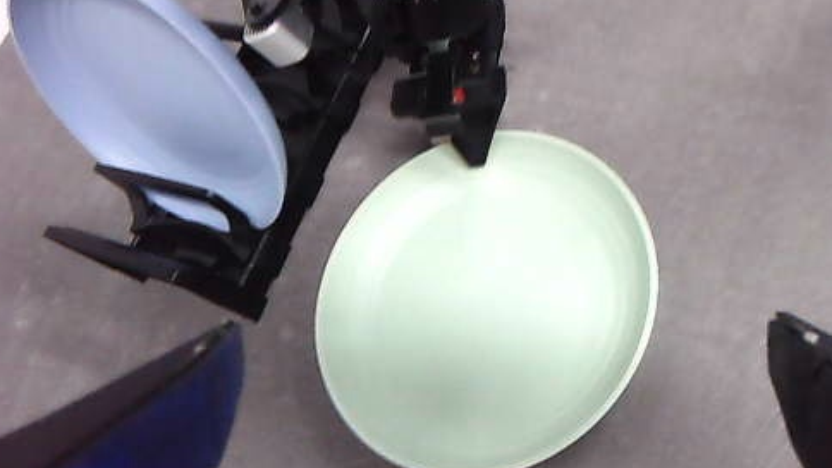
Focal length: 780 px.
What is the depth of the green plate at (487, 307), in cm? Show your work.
Actual size ≈ 20.2 cm
Opposite edges: (356, 435), (616, 175)
Apparent size = √((616 − 356)² + (435 − 175)²) = 368 px
Depth = focal length × actual size / apparent size = 780 × 20.2 / 368 = 42.8 cm
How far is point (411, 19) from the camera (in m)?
0.410
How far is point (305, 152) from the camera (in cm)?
52.7
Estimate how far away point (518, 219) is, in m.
0.466
